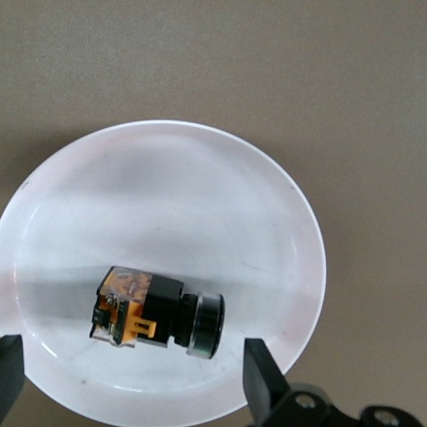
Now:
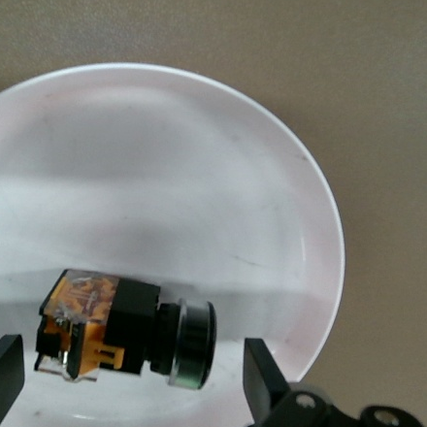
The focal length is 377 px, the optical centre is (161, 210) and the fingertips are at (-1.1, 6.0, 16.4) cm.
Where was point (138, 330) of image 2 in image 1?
[167, 309]
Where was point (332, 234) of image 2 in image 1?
[316, 248]
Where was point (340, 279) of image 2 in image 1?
[322, 281]
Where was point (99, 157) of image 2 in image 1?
[141, 184]
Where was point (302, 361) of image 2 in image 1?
[295, 347]
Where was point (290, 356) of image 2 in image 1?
[286, 343]
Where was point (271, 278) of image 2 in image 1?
[270, 279]
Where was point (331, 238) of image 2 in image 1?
[316, 251]
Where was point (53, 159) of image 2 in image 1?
[108, 184]
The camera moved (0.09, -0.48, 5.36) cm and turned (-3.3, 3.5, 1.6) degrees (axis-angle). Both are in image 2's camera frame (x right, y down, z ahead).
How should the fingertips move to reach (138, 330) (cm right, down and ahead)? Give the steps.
Match in image 1: (167, 309)
Lens distortion: small
With the camera's turn undone = (167, 309) rotated by (3.3, -3.5, -1.6) degrees = (146, 286)
Parallax in y = 286 − 330 = -44 px
Pixels from centre = 286 − 210 = 76 px
Depth = (focal length × move down − pixels from centre × move ahead) / parallax = (377 × (-0.48) − 76 × 5.36) / (-44) = (-180.96 − 407.36) / (-44) = -588.32 / (-44) = 13.4 cm
Right of the camera = (x − centre x) × depth / focal length = (138 − 161) × 13.4 / 377 = -0.8 cm
Down from the camera = (y − centre y) × depth / focal length = (330 − 210) × 13.4 / 377 = 4.3 cm
Offset = (right, down, depth) − fingertips = (-0.8, 4.3, 13.4) − (-1.1, 6.0, 16.4) = (0.3, -1.7, -3.0) cm
Would closing now pinch that exact spot? no
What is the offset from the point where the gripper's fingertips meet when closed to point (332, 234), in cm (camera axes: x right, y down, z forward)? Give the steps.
Match in image 1: (316, 248)
Lens distortion: small
With the camera's turn undone = (316, 248) rotated by (3.3, -3.5, -1.6) degrees = (290, 222)
Parallax in x = 290 − 332 = -42 px
Pixels from centre = 290 − 161 = 129 px
Depth = (focal length × move right − pixels from centre × move ahead) / parallax = (377 × 0.09 − 129 × 5.36) / (-42) = (33.93 − 691.44) / (-42) = -657.51 / (-42) = 15.7 cm
Right of the camera = (x − centre x) × depth / focal length = (332 − 161) × 15.7 / 377 = 7.1 cm
Down from the camera = (y − centre y) × depth / focal length = (234 − 210) × 15.7 / 377 = 1.0 cm
Offset = (right, down, depth) − fingertips = (7.1, 1.0, 15.7) − (-1.1, 6.0, 16.4) = (8.2, -5.0, -0.7) cm
Would closing now pinch that exact spot? no
